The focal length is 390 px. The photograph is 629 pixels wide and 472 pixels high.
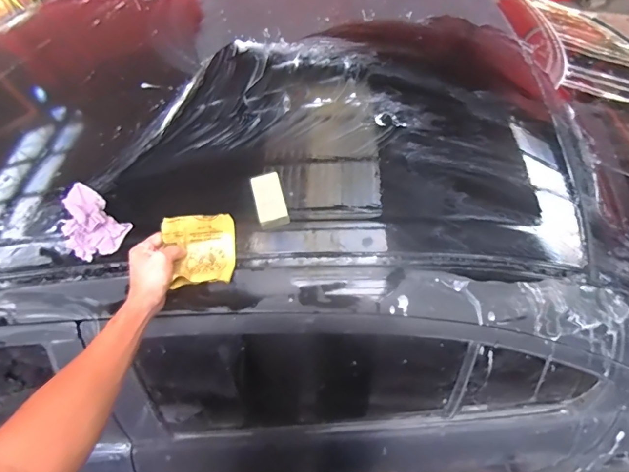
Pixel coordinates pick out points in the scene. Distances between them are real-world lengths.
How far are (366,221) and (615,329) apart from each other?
0.481 meters

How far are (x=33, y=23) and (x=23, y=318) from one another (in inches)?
38.03

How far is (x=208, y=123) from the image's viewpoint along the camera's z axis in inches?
32.02

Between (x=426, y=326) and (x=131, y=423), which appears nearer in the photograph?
(x=426, y=326)

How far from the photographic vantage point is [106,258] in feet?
2.310

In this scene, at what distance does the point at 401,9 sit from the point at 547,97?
437 mm

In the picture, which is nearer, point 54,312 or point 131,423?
point 54,312

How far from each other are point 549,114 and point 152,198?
2.838 ft

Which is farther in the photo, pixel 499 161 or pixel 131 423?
pixel 131 423

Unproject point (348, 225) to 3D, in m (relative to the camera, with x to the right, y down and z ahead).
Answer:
(0.062, -0.021, 0.686)

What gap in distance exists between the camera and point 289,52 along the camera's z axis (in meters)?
0.898

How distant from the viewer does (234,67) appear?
2.923 feet

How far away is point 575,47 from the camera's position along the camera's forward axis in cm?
101.5

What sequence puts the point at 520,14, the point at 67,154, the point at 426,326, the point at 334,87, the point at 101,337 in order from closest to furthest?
1. the point at 101,337
2. the point at 426,326
3. the point at 334,87
4. the point at 520,14
5. the point at 67,154

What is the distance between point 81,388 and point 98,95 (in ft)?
2.580

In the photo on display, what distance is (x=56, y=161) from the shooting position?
1503 millimetres

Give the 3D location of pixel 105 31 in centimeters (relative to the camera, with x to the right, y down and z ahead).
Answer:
(-57.0, -56.1, 105.5)

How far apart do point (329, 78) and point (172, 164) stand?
38.4 centimetres

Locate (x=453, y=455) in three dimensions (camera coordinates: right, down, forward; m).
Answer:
(0.325, 0.506, 0.927)

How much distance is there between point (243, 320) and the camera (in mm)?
678

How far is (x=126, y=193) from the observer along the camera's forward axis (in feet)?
2.491

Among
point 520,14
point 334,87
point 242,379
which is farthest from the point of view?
point 520,14

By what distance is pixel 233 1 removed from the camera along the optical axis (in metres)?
1.026
